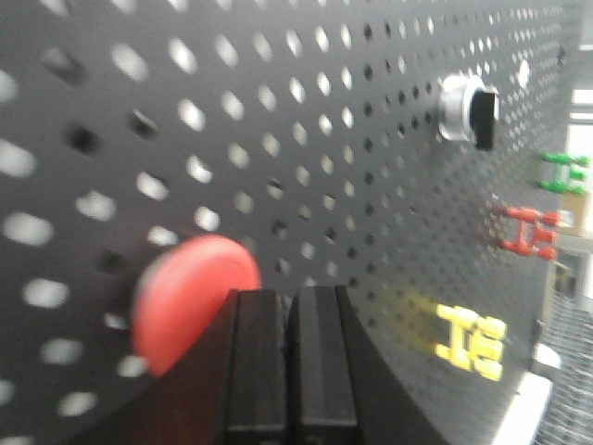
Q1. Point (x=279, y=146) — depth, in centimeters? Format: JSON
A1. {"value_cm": 15.6}

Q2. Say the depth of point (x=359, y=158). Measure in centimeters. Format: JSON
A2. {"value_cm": 19.7}

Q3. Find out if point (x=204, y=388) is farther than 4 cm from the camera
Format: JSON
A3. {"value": true}

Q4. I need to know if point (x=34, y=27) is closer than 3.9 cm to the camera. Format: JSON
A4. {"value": false}

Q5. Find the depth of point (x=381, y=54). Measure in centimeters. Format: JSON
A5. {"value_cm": 19.9}

